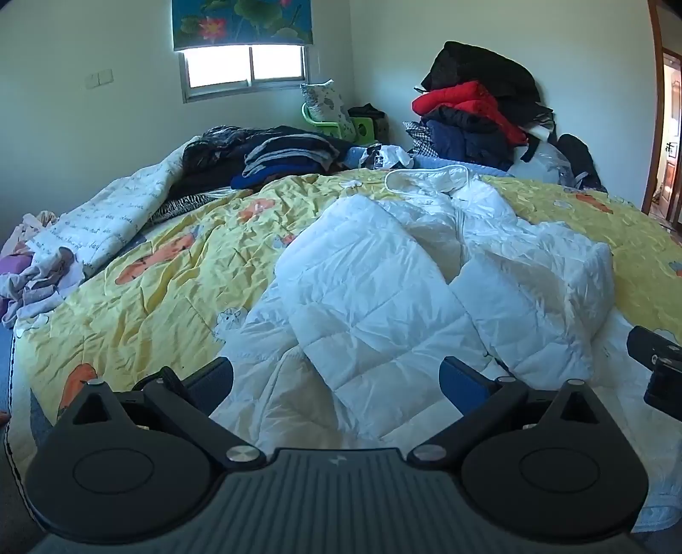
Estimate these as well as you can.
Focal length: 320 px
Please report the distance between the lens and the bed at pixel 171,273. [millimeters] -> Estimated at 514 millimeters.
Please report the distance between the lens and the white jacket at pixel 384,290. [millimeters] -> Estimated at 310 millimeters.
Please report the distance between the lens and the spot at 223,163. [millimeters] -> Estimated at 996 millimeters.
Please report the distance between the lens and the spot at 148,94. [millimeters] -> Estimated at 1490 millimeters.
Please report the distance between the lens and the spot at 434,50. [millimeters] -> Estimated at 1930 millimeters.
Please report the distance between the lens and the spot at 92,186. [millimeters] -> Estimated at 1464 millimeters.
